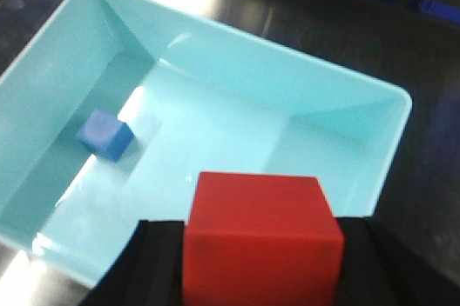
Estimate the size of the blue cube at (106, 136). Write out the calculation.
Physical size ~ 4.4 cm
Edge pixels: (85, 122), (124, 148)
Size in pixels = sqrt((124 - 85)**2 + (148 - 122)**2) = 47 px
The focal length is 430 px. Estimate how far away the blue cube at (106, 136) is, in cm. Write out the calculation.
Distance = focal length * physical size / size in pixels = 430 * 4.4 / 47 = 40.3 cm
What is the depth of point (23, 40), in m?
0.489
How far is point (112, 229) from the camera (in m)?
0.395
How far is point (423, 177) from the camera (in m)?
0.430
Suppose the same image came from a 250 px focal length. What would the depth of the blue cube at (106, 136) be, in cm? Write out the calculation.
Distance = focal length * physical size / size in pixels = 250 * 4.4 / 47 = 23.4 cm
